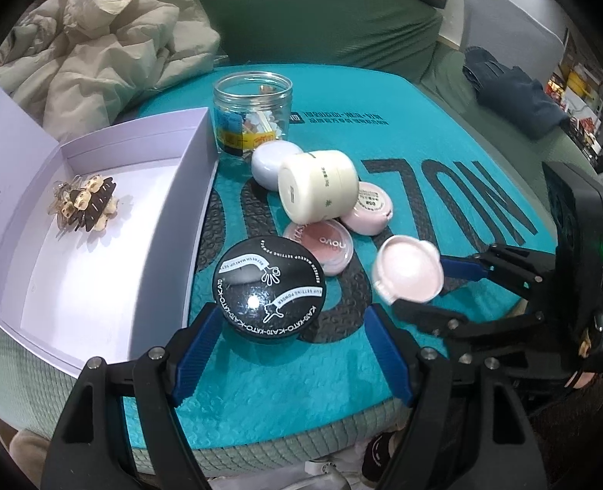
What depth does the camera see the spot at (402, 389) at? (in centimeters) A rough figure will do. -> 7 cm
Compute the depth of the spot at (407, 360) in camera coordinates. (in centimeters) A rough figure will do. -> 7 cm
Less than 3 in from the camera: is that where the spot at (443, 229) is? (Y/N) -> N
